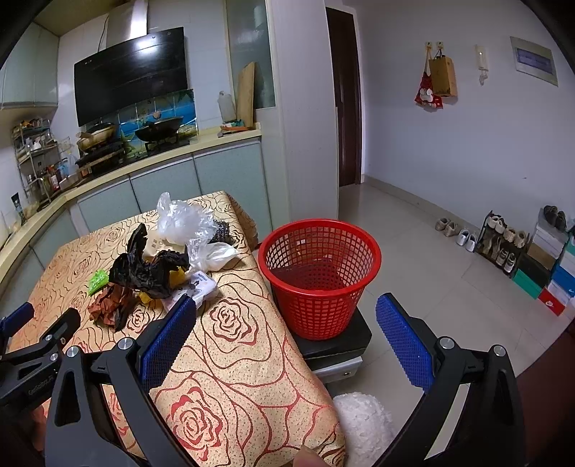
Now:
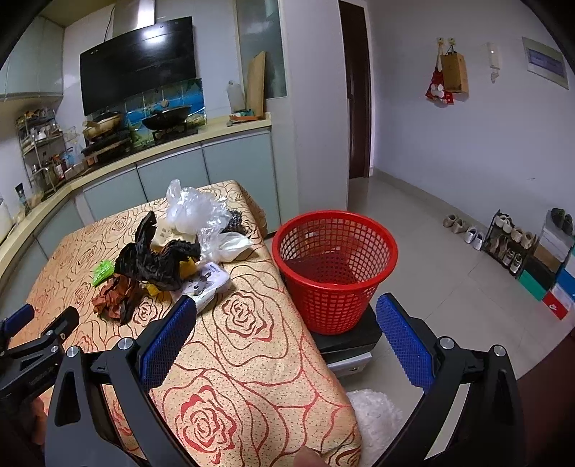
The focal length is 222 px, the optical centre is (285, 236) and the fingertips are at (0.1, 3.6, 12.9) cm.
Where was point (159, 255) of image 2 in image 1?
[150, 265]
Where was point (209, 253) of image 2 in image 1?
[197, 263]
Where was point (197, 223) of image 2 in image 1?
[186, 234]
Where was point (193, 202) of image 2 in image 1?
[182, 214]
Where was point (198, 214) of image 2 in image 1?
[187, 226]
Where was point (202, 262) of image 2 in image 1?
[191, 271]
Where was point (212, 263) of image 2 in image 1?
[201, 272]
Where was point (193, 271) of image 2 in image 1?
[182, 280]
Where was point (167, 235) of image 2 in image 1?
[158, 245]
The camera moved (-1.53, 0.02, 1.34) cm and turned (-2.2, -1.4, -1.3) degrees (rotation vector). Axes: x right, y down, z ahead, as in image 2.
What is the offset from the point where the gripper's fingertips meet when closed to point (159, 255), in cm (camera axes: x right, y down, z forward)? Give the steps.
Same point in image 1: (150, 265)
Lens distortion: too large to triangulate
Depth by eye: about 22.2 cm
Right of the camera: about -14.3 cm
Down from the camera: about 2.2 cm
From the fingertips = (right, down, depth) - fingertips = (-14.3, 2.2, 22.2) - (0.1, 3.6, 12.9) = (-14.4, -1.4, 9.3) cm
Would closing now pinch that exact spot? no
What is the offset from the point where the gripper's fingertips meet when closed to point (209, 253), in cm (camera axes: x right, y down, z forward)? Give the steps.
Same point in image 1: (197, 263)
Lens distortion: small
Without the rotation = (197, 263) rotated by (2.2, 1.4, 1.3) degrees = (203, 252)
Parallax in x = 203 - 209 = -6 px, too small to triangulate
Depth by eye: about 30.8 cm
Right of the camera: about -11.1 cm
Down from the camera: about 2.6 cm
From the fingertips = (right, down, depth) - fingertips = (-11.1, 2.6, 30.8) - (0.1, 3.6, 12.9) = (-11.2, -1.0, 17.9) cm
Would closing now pinch that exact spot? no
